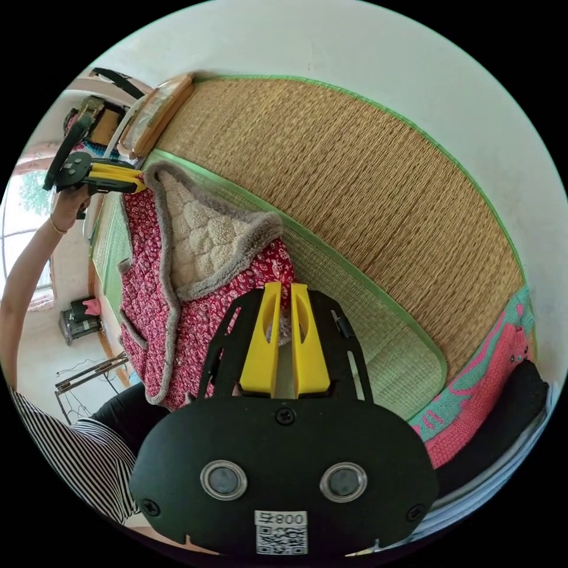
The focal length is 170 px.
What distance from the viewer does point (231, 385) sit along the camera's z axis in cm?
5.8

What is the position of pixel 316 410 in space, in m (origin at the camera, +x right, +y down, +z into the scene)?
(0.010, 0.040, 0.046)

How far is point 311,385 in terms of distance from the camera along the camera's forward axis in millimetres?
60

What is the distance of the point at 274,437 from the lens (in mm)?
39

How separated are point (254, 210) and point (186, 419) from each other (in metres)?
0.194

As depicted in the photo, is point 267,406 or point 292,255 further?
point 292,255

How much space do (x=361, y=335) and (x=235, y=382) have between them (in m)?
0.153

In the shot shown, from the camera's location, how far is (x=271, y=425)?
0.138 feet

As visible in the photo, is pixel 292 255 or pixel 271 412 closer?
pixel 271 412

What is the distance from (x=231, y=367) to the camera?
64mm

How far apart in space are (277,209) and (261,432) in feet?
0.612

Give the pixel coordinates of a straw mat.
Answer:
(367, 195)

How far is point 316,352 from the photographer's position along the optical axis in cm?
7.2

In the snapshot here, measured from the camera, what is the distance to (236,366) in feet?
0.214

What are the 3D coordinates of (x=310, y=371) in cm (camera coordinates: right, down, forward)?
(1.0, 3.4, 6.4)

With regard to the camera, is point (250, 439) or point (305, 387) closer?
point (250, 439)

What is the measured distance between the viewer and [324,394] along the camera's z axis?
0.193 feet
